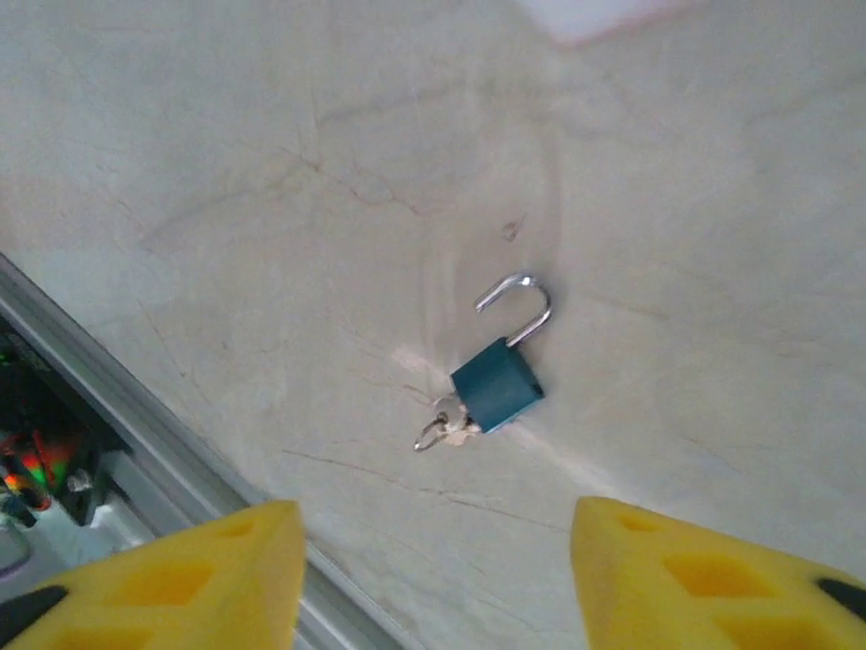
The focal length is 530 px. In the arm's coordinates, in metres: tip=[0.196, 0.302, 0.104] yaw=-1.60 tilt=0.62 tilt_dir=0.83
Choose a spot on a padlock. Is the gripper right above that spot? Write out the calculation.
Padlock: at (499, 383)
Where the gripper would land: (569, 413)
Error right in the image ≈ -0.020 m
Error up in the image ≈ 0.010 m
Image right, in the arm's axes = (cos(yaw), sin(yaw)) = (cos(-1.60), sin(-1.60)) = (-0.029, -1.000)
Image up, in the arm's axes = (-sin(yaw), cos(yaw)) = (1.000, -0.029)
Move = error right × image right + error up × image up = -0.020 × (-0.029, -1.000) + 0.010 × (1.000, -0.029) = (0.011, 0.020) m
Goal = tip + move = (0.196, 0.302) + (0.011, 0.020) = (0.207, 0.322) m
Length of the move = √(0.011² + 0.020²) = 0.023 m
Lined up (within 0.02 m)? 0.023 ≥ 0.02, so no
